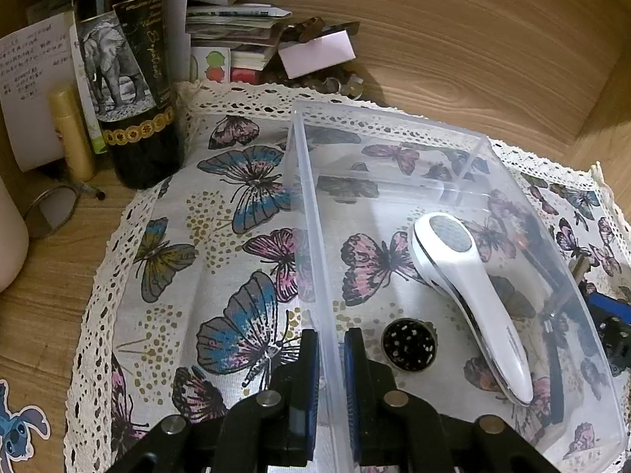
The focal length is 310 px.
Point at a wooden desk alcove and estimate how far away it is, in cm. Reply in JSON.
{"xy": [558, 61], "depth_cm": 29.2}
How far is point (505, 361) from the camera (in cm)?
16.5
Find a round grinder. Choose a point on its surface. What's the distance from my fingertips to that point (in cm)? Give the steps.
Where the fingertips would meet: pixel (331, 340), depth ≈ 13.1 cm
Round grinder: pixel (408, 344), depth ≈ 16.9 cm
Forward = object depth - fingertip depth = 16.9 - 13.1 = 3.8 cm
Right of the fingertips ≈ 4.4 cm
Down from the fingertips ≈ 1.4 cm
Total distance = √(forward² + right² + down²) = √(3.8² + 4.4² + 1.4²) = 6.0 cm
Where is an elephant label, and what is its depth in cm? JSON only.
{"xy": [128, 70], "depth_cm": 14.7}
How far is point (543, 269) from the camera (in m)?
0.17
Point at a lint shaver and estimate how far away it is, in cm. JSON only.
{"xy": [474, 298], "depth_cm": 18.1}
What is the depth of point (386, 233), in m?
0.23
